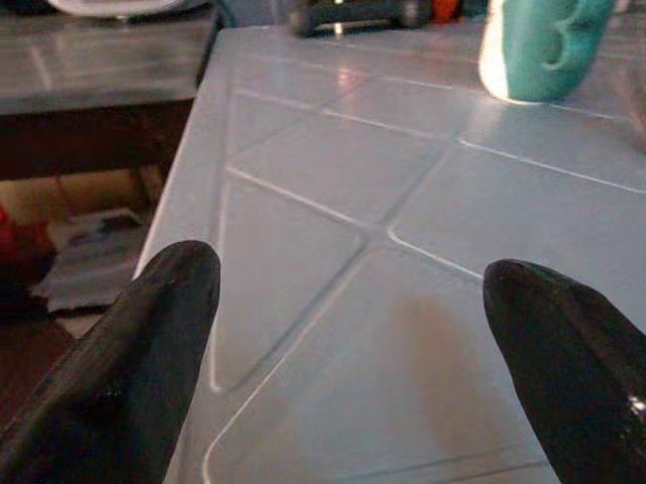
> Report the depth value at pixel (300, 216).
18.7 centimeters.
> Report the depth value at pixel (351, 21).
54.0 centimeters.
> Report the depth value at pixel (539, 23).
25.0 centimeters.
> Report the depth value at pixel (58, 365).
6.1 centimeters.
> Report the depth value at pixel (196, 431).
10.7 centimeters.
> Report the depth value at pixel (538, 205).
18.9 centimeters.
